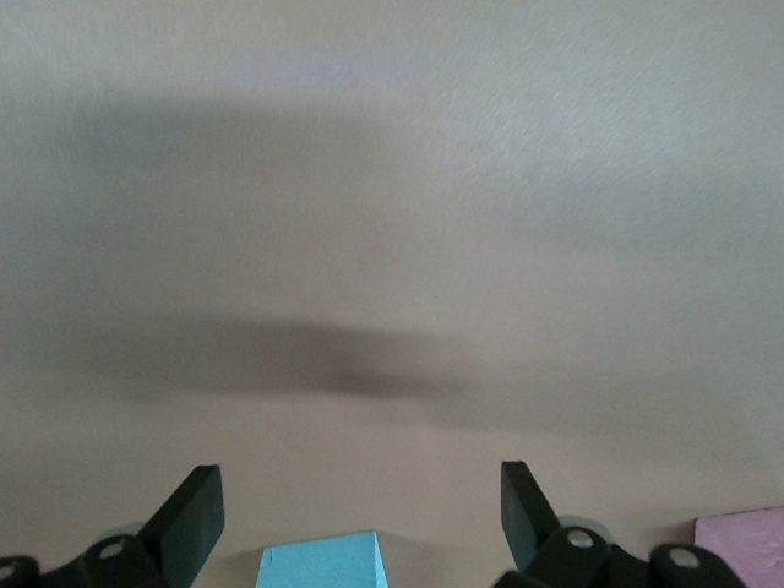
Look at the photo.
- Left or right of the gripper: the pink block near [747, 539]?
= right
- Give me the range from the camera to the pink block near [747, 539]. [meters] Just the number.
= 0.254
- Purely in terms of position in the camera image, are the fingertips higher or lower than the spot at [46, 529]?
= higher
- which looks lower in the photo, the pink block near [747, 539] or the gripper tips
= the pink block near [747, 539]
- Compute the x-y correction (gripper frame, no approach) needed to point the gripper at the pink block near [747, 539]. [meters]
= right 0.202, then down 0.082
